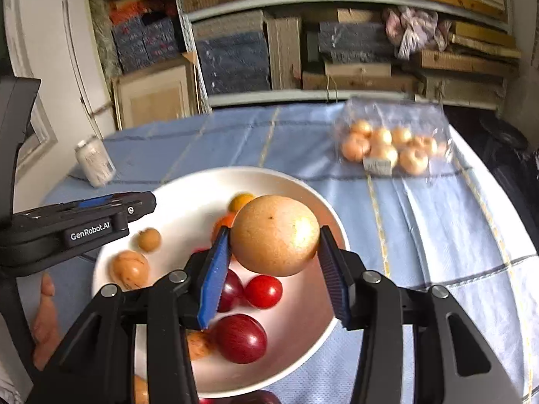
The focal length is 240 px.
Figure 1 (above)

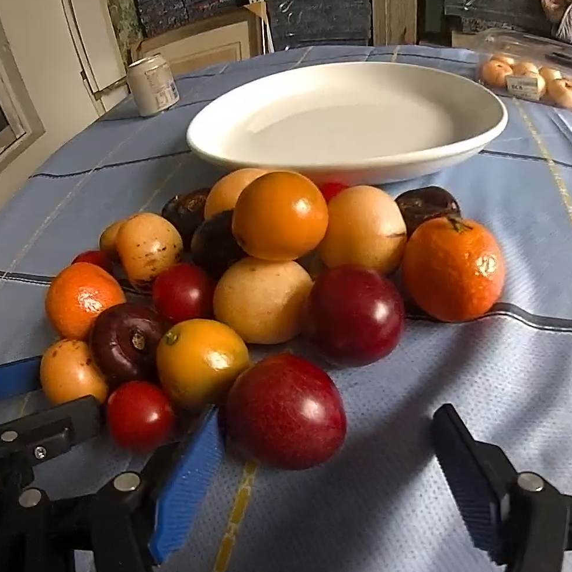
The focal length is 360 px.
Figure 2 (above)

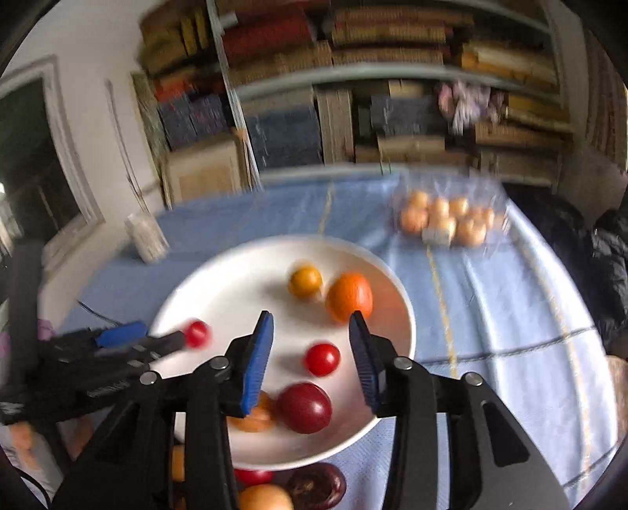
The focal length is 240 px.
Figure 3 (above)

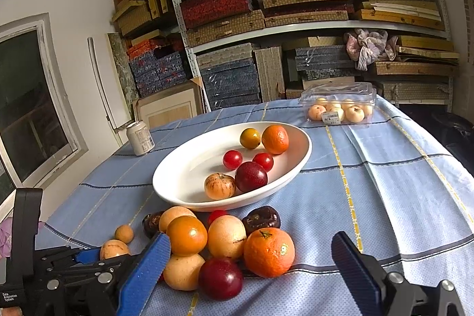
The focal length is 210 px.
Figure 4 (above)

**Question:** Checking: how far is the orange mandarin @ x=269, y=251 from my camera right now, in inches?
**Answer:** Around 7 inches.

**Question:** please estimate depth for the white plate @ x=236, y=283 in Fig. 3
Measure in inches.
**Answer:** Around 11 inches.

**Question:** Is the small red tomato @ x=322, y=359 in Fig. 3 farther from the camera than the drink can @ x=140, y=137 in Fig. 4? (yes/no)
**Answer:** No.

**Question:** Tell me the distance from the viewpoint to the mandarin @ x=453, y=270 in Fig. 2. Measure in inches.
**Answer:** Around 5 inches.

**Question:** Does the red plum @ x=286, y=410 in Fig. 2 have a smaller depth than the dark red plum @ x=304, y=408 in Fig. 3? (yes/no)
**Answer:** Yes.

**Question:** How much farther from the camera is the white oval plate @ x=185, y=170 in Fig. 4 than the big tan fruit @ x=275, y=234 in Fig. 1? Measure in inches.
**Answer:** 10 inches.

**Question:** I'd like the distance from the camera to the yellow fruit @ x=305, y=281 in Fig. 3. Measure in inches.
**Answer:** Around 10 inches.

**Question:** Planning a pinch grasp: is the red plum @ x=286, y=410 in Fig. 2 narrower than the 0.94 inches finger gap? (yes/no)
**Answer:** No.

